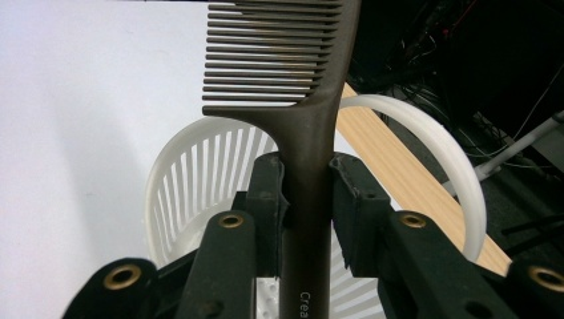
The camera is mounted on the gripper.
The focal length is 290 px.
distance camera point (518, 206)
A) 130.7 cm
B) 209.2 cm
A
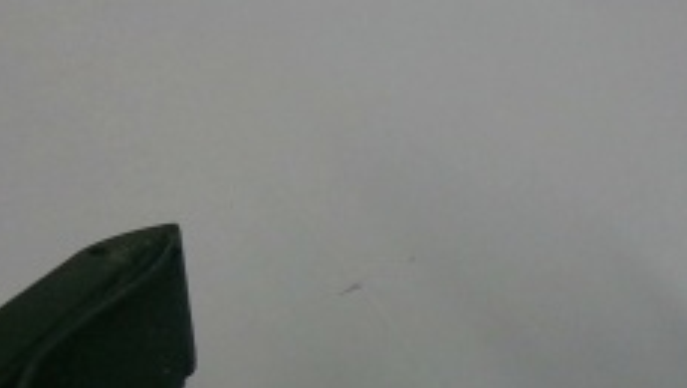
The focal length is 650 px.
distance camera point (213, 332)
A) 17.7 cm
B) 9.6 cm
A
